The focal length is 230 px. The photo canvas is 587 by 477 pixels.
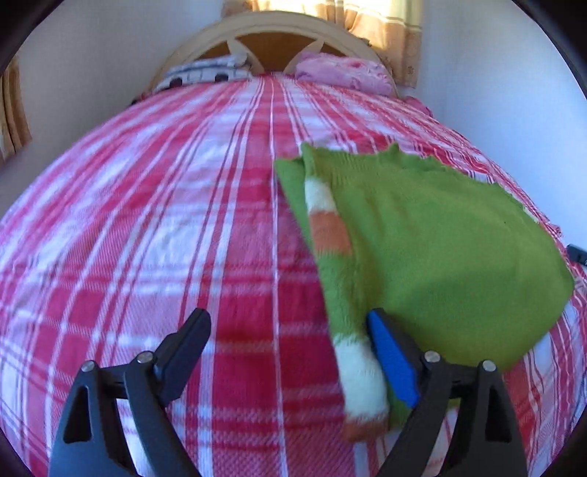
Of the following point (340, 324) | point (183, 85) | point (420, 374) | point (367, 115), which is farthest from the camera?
point (183, 85)

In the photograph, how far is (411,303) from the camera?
120 millimetres

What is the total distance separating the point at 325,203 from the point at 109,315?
180mm

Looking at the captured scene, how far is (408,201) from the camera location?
0.634 ft

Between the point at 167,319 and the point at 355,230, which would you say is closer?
the point at 167,319

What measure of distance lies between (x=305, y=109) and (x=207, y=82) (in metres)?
0.912

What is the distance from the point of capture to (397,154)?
0.278 metres

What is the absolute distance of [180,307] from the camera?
0.119 metres

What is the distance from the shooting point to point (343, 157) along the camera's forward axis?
243mm

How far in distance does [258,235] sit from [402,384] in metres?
0.132

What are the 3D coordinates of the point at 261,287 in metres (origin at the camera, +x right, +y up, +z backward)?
(-0.016, -0.023, -0.133)

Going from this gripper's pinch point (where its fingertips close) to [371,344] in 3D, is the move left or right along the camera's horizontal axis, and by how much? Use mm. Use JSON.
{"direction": "right", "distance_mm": 43}

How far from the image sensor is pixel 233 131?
0.324 metres

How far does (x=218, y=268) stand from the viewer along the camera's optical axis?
0.459 feet

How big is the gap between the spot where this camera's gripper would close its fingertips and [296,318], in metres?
0.011

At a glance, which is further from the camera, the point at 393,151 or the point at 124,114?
the point at 124,114

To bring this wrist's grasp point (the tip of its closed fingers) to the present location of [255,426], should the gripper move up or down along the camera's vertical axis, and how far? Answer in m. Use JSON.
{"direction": "down", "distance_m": 0.047}

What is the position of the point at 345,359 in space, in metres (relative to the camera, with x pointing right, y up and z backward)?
(0.028, -0.054, -0.098)

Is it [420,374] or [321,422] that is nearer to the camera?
[420,374]

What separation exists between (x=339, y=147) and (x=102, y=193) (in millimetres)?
332

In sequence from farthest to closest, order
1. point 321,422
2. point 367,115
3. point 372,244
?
point 367,115, point 372,244, point 321,422

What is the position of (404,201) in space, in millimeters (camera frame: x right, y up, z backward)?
(113, 48, -193)

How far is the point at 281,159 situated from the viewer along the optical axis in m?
0.227

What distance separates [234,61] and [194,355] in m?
1.454

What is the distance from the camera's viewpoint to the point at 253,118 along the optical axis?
1.249ft

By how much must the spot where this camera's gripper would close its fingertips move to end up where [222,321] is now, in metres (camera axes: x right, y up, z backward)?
(-0.036, -0.005, 0.015)

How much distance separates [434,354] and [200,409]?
0.108 meters
